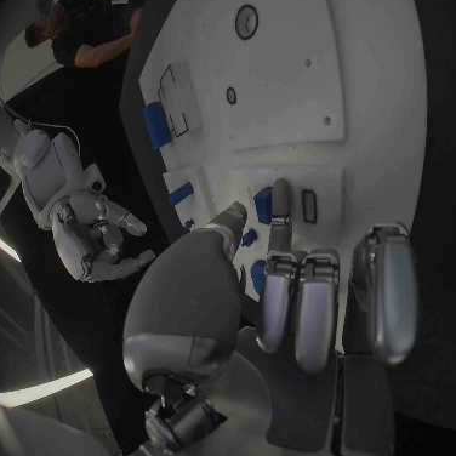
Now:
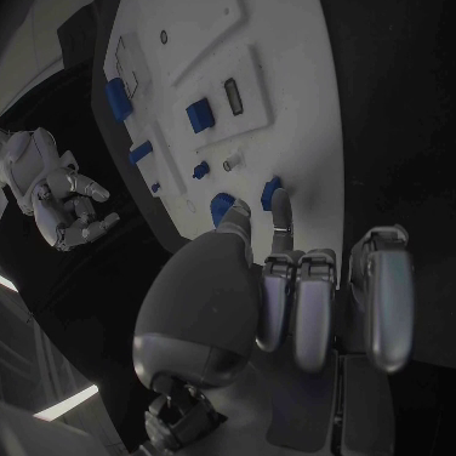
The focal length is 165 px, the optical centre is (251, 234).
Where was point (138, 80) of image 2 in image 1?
[188, 125]
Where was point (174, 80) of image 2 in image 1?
[237, 149]
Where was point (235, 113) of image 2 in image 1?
[307, 219]
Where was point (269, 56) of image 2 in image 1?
[357, 186]
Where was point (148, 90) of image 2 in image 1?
[196, 133]
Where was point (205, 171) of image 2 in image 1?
[253, 239]
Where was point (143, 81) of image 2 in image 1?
[194, 128]
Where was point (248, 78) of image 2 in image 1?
[331, 200]
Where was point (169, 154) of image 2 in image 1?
[212, 204]
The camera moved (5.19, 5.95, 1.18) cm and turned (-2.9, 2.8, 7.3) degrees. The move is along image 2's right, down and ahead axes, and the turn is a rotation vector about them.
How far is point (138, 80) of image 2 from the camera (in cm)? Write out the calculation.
Same point in image 1: (188, 125)
Lens distortion: too large to triangulate
Estimated depth: about 14.4 cm
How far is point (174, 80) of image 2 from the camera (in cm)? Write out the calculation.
Same point in image 1: (237, 149)
Lens distortion: too large to triangulate
Estimated depth: about 13.3 cm
